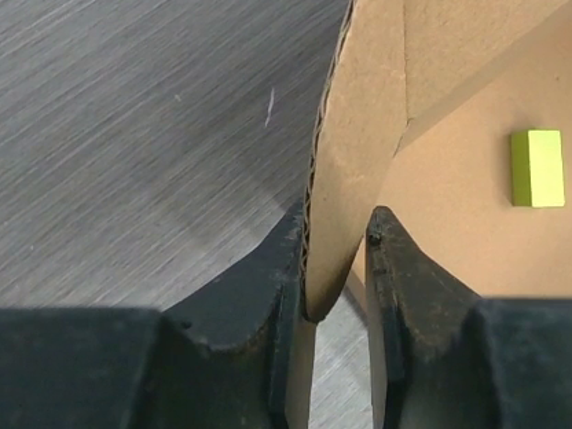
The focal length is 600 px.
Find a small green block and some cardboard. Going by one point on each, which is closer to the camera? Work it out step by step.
Small green block: pixel (536, 161), depth ≈ 38.8 cm
Cardboard: pixel (488, 44), depth ≈ 12.7 cm
Comparison: 12.7 < 38.8
Closer: cardboard
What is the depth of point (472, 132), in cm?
40.4
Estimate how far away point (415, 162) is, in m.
0.392
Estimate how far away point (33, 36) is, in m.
0.344
